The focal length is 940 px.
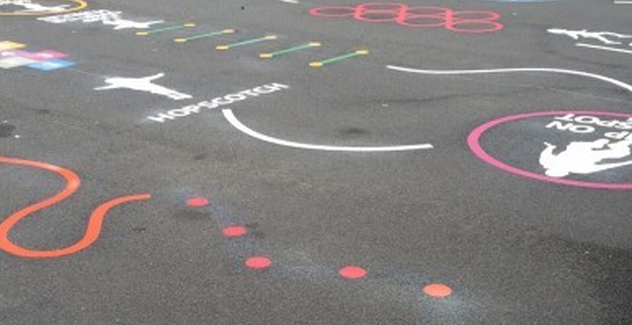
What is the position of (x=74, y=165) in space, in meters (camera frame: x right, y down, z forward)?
(-2.01, 0.03, 7.76)

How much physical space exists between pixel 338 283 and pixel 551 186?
91.1 inches

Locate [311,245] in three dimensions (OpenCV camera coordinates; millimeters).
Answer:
(-34, 554, 6264)

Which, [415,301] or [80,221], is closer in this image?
[415,301]

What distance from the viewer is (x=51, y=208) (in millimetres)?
6907

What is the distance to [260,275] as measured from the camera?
5.86m

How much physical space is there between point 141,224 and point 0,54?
6.06m

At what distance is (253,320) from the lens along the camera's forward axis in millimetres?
5325

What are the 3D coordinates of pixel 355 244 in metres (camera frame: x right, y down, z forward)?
(0.26, 0.54, 6.28)

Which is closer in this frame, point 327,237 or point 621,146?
point 327,237

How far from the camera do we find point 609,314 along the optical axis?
539 cm

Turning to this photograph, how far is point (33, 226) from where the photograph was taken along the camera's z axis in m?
6.60

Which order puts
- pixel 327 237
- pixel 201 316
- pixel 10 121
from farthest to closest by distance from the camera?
pixel 10 121
pixel 327 237
pixel 201 316

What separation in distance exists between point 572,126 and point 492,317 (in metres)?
3.78

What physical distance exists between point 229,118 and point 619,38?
6.05 meters

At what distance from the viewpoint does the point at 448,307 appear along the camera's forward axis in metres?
5.46

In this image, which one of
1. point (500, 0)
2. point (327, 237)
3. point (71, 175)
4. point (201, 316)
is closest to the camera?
point (201, 316)

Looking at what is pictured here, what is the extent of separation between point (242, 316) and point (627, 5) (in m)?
11.2

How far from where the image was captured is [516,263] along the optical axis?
600 centimetres

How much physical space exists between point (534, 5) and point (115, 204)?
9.68 metres

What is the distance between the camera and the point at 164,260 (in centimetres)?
606

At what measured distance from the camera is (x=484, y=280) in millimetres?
5788
